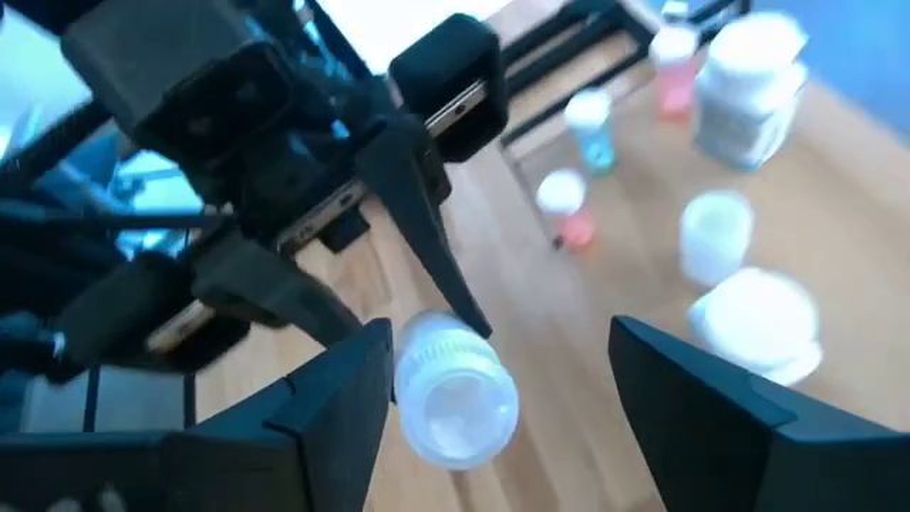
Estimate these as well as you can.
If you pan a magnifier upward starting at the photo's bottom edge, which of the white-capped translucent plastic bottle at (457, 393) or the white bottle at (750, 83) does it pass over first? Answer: The white-capped translucent plastic bottle
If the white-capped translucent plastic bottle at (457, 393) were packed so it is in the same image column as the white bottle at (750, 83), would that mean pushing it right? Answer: Yes
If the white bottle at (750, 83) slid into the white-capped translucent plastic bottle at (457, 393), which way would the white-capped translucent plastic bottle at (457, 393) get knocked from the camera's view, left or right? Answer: Left
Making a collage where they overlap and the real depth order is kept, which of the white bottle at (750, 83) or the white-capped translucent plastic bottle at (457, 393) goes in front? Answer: The white-capped translucent plastic bottle
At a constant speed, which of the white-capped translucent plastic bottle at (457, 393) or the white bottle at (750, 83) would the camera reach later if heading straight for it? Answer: The white bottle
